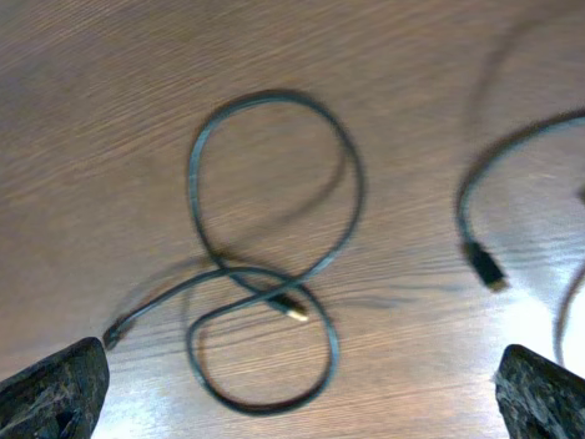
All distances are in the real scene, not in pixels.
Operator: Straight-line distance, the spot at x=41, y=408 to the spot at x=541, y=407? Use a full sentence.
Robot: The spot at x=41, y=408 and the spot at x=541, y=407 sit about 3.7 in from each other.
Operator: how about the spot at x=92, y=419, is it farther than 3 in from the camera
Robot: yes
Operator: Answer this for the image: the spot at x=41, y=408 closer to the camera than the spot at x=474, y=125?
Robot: yes
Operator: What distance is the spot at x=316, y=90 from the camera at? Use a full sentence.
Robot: Relative to the camera, the spot at x=316, y=90 sits at a depth of 11.1 in.
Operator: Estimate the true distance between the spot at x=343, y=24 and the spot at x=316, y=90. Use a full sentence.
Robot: From the spot at x=343, y=24 to the spot at x=316, y=90 it is 1.8 in.
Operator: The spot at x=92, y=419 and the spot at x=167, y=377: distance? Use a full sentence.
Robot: The 3D distance between the spot at x=92, y=419 and the spot at x=167, y=377 comes to 11.8 in.
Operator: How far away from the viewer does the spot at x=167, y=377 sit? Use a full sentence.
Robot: In this image, the depth of the spot at x=167, y=377 is roughly 14.4 in.
